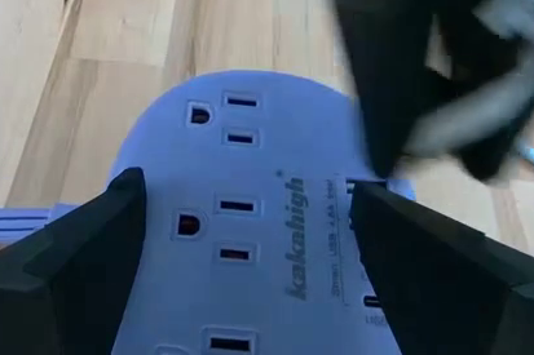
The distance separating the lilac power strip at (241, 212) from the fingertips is 0.5 cm.
